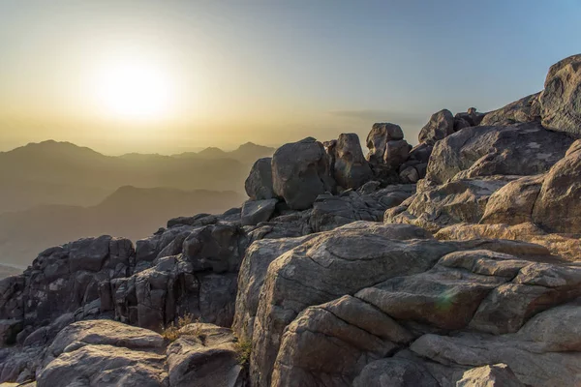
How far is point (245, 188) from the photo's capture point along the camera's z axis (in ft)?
181

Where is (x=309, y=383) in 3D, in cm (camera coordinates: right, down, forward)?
(47, 474, 916)

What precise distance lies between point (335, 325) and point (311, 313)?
29.6 inches

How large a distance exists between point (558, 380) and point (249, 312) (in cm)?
953

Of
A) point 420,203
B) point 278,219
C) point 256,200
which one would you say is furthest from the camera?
point 256,200

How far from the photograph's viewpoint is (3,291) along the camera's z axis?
41.5 metres

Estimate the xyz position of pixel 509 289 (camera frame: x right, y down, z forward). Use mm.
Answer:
(5181, 2276, 8688)

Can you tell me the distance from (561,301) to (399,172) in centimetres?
4558

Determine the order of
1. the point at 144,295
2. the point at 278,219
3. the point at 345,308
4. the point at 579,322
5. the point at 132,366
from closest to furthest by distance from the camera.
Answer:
the point at 579,322 → the point at 345,308 → the point at 132,366 → the point at 144,295 → the point at 278,219

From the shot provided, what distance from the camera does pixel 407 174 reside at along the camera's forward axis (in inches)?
1986

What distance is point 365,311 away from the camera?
9500mm

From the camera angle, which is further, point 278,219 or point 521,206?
point 278,219

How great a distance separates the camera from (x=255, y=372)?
1123 cm

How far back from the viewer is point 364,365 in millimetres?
9102

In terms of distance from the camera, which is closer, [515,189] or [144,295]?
[515,189]

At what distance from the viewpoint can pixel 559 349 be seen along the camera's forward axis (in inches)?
301

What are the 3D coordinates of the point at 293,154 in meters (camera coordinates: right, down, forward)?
(0.45, -5.21, 48.84)

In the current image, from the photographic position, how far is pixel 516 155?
21844 millimetres

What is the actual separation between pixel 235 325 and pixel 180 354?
299 cm

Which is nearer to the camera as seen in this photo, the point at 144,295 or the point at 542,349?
the point at 542,349

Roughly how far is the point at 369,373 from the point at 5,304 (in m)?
47.7

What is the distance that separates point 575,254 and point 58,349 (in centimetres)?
1884

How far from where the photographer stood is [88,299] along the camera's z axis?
128 feet
